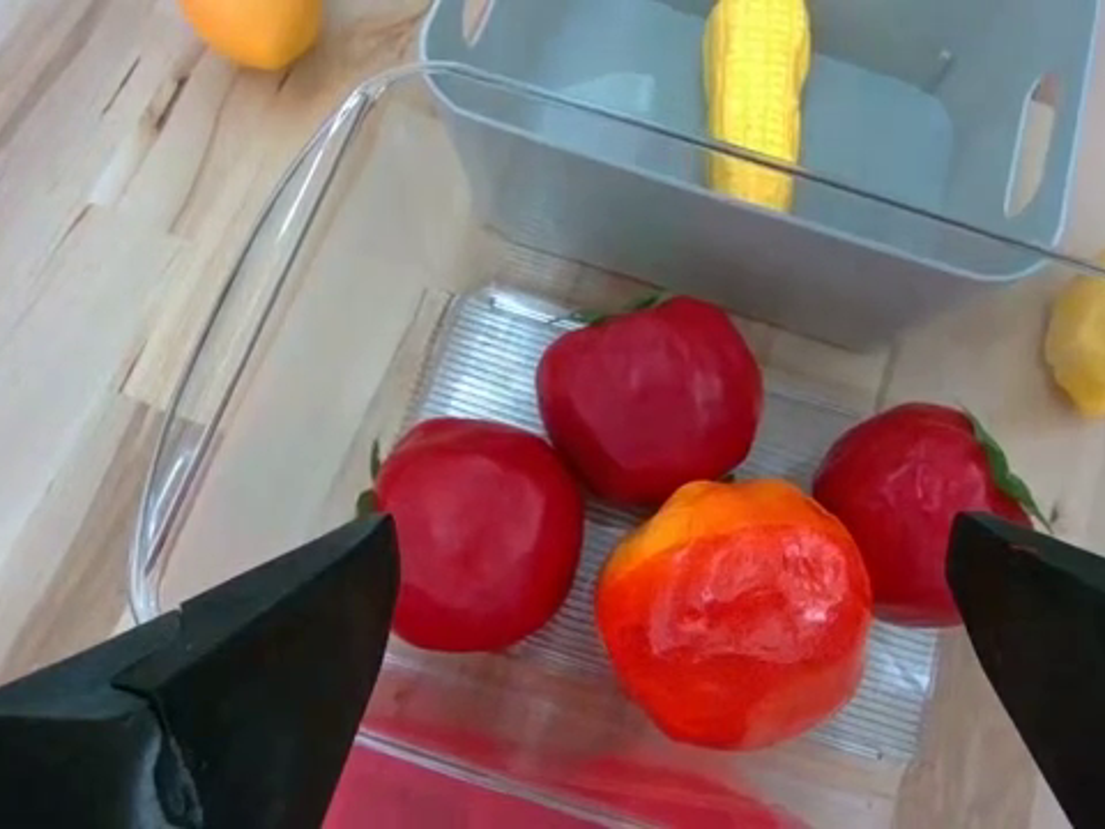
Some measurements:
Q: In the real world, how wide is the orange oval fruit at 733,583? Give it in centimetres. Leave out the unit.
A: 7.1
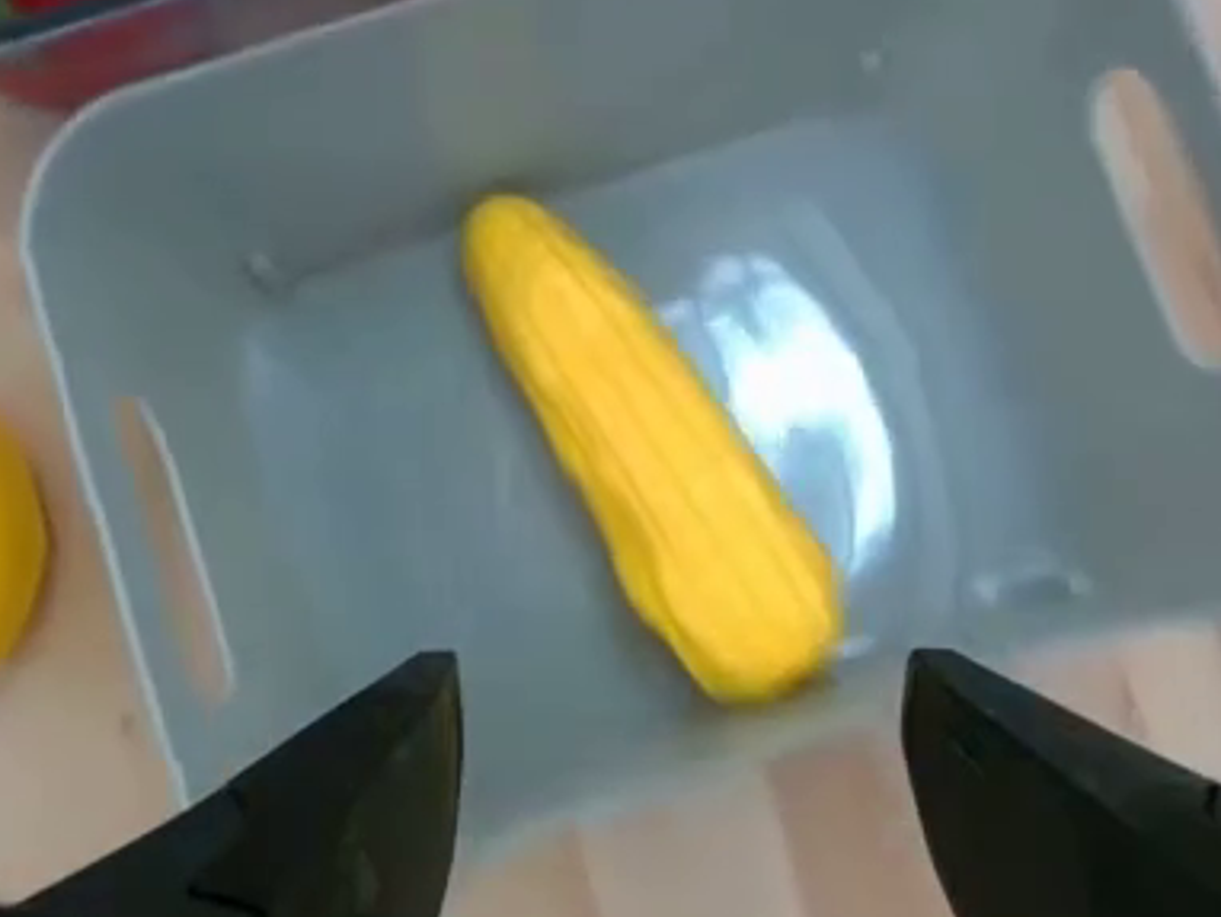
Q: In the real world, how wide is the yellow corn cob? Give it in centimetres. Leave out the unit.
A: 3.2
